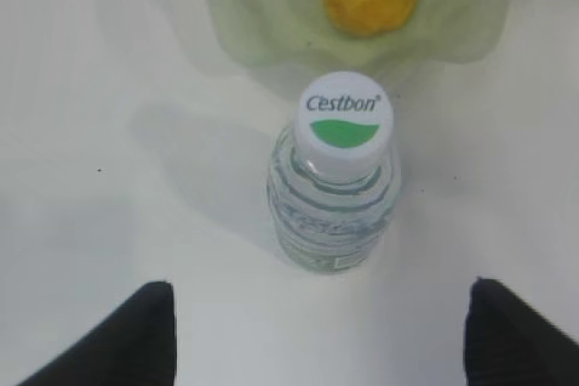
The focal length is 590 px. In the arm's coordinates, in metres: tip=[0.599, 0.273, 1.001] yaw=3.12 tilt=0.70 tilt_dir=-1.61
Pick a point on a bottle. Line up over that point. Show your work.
Bottle: pixel (334, 170)
Where the gripper would land: (308, 355)
Offset right in the image ≈ 0.006 m
Offset up in the image ≈ 0.052 m
Image right, in the arm's axes = (cos(yaw), sin(yaw)) = (cos(3.12), sin(3.12)) = (-1.000, 0.022)
Image up, in the arm's axes = (-sin(yaw), cos(yaw)) = (-0.022, -1.000)
Move = offset right * image right + offset up * image up = 0.006 * (-1.000, 0.022) + 0.052 * (-0.022, -1.000) = (-0.007, -0.052) m
Target = tip + move = (0.599, 0.273) + (-0.007, -0.052) = (0.592, 0.221) m
Length of the move = sqrt((-0.007)^2 + (-0.052)^2) = 0.052 m
Lined up already (within 0.02 m)? 0.052 >= 0.02, so no
